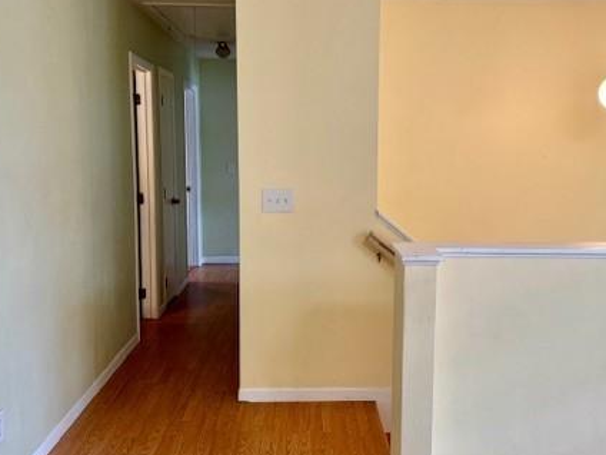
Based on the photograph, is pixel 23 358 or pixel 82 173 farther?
pixel 82 173

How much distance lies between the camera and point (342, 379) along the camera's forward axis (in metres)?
3.17

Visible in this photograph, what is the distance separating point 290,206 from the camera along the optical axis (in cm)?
303

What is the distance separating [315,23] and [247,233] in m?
1.12

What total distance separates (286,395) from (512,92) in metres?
2.51

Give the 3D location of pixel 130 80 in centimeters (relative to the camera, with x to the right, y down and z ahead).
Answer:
(-113, -96, 385)

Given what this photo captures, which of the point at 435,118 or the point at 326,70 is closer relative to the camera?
the point at 326,70

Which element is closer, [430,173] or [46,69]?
[46,69]

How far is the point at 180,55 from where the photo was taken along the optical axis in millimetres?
5560

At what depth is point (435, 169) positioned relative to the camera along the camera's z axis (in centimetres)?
403

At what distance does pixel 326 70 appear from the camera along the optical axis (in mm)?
2955

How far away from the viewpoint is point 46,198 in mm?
2598

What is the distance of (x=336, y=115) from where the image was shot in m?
2.99

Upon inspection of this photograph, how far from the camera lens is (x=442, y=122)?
398cm

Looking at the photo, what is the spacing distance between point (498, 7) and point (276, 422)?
9.84 ft

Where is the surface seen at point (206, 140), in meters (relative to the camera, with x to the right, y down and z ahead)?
(-1.10, -0.99, 6.69)

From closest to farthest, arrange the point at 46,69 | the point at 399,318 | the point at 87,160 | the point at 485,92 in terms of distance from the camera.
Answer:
the point at 399,318, the point at 46,69, the point at 87,160, the point at 485,92

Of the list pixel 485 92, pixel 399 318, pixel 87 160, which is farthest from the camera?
pixel 485 92

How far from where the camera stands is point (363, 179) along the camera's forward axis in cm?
303

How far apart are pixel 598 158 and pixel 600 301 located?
2236mm

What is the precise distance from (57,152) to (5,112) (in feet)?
1.64

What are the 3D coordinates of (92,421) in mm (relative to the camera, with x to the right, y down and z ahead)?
(-1034, 950, 2931)

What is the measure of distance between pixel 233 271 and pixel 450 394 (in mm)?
4537
